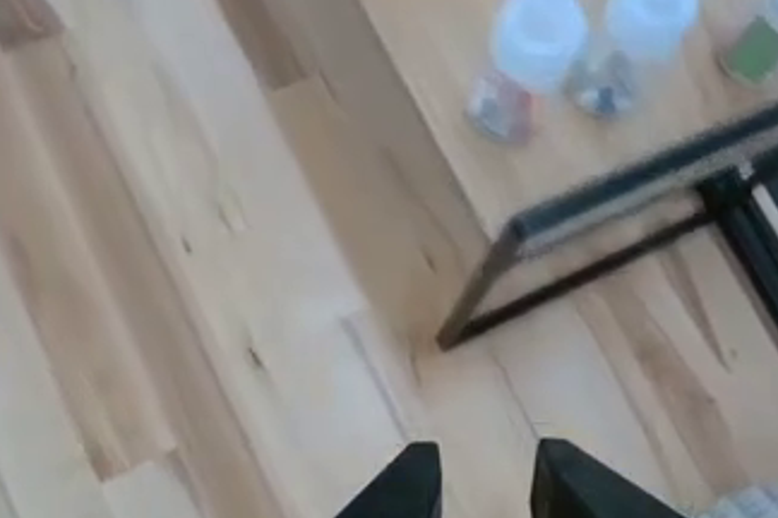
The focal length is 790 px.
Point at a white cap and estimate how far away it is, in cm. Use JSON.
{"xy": [541, 22], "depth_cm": 28.4}
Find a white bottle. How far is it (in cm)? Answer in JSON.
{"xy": [654, 1], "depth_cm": 28.9}
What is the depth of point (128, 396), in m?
0.430
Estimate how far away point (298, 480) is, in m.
0.432
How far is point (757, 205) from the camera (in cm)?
49.0
